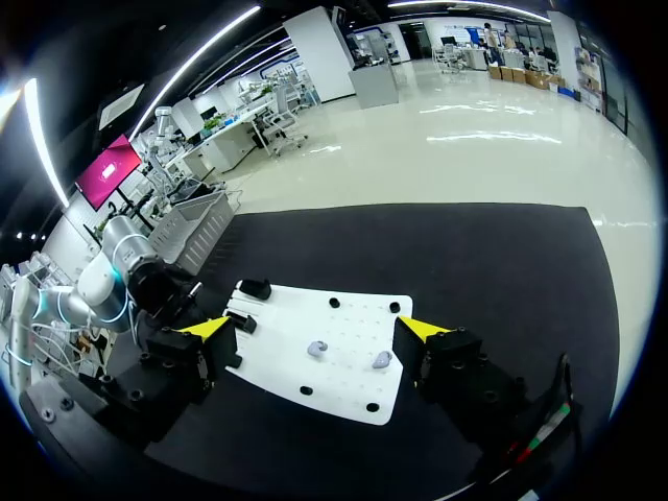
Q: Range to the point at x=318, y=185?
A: approximately 2.07 m
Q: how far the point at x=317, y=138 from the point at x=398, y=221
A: approximately 3.07 m
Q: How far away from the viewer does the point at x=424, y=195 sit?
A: approximately 1.46 m
